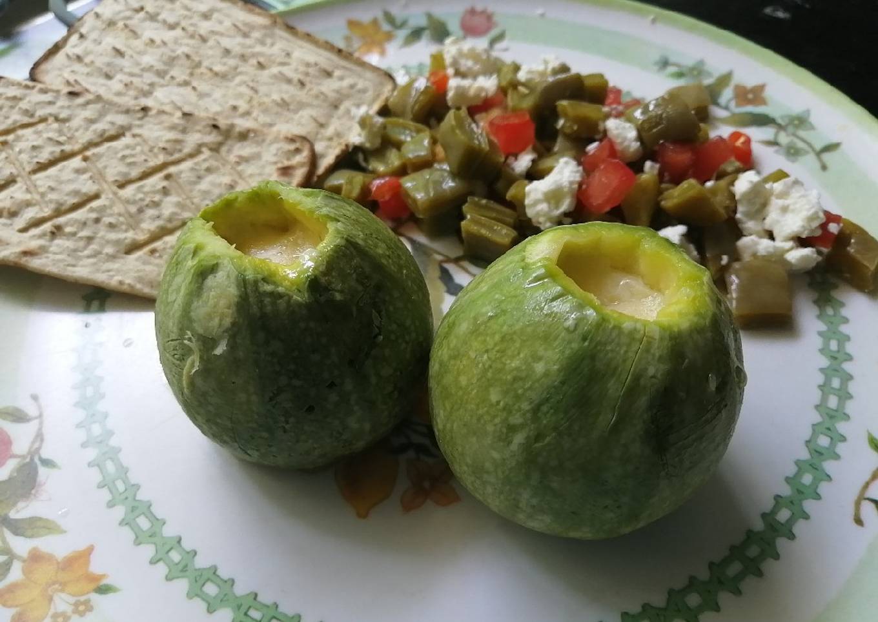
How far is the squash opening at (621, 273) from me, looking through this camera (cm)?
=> ~24.3 centimeters
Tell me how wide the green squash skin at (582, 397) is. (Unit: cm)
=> ~6.5 centimeters
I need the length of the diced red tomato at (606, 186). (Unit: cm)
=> ~1.7 centimeters
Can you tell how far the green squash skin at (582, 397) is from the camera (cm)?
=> ~22.5 centimeters
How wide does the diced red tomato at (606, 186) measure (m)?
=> ~0.012 meters
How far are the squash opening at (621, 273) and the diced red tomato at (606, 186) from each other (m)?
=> ~0.085 meters
